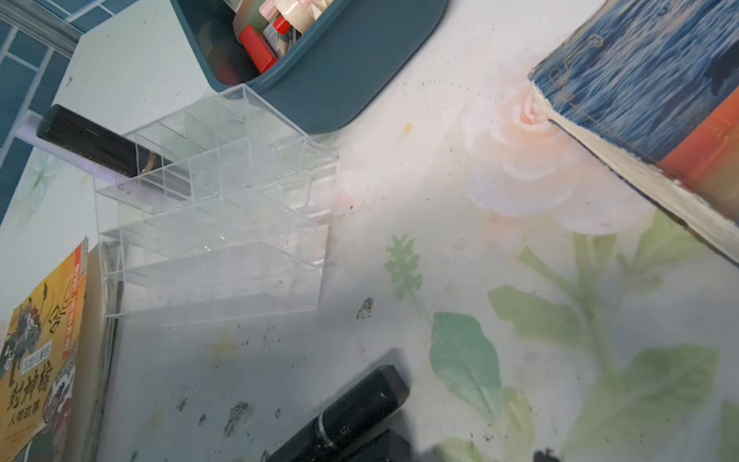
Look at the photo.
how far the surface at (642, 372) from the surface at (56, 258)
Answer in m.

0.537 m

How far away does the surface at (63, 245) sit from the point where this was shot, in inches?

19.8 in

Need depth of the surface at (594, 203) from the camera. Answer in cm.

17.8 cm

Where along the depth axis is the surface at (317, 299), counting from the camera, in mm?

266 mm

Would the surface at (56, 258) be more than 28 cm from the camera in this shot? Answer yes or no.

Yes

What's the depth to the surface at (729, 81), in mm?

143 mm

